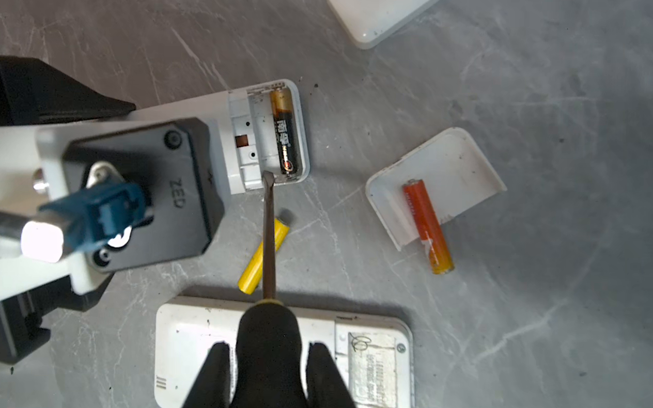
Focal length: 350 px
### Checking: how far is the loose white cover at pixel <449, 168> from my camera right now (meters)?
About 0.186 m

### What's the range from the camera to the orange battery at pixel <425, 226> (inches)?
About 7.1 in

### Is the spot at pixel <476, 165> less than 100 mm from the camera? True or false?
False

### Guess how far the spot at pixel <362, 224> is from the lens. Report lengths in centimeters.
About 19.5 cm

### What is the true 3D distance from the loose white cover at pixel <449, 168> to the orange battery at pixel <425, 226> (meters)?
About 0.031 m

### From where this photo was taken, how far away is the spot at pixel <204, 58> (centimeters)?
About 20.5 cm

